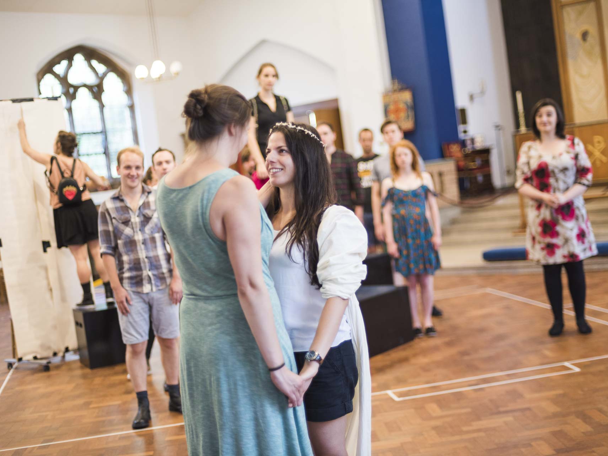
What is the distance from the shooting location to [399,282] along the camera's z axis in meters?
6.13

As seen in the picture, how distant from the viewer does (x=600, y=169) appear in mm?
10823

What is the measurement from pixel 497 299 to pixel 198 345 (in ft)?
15.6

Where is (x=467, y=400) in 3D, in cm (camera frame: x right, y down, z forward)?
(91, 96, 340)

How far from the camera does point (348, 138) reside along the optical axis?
12.0 m

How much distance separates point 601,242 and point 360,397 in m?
5.68

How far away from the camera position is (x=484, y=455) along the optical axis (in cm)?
273

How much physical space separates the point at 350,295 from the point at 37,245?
179 inches

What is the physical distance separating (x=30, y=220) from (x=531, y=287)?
4.89m

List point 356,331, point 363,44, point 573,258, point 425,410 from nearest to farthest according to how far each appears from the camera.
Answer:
point 356,331 → point 425,410 → point 573,258 → point 363,44

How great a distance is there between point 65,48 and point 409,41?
7364 mm

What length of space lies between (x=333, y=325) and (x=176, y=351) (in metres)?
2.34

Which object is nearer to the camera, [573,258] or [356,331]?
[356,331]

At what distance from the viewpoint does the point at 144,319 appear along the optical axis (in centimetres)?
356

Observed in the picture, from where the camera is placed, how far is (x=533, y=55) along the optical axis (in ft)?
46.5

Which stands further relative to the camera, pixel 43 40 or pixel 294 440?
pixel 43 40

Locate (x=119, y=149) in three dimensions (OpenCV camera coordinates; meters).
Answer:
(-4.41, -1.89, 14.38)

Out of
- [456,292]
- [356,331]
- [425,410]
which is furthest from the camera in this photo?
[456,292]

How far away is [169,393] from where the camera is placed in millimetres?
3889

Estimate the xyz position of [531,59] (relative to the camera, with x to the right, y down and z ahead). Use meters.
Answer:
(5.28, -3.92, 14.23)

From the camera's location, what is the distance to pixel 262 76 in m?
4.35

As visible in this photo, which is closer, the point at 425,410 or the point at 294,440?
the point at 294,440

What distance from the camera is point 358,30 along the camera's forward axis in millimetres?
11340
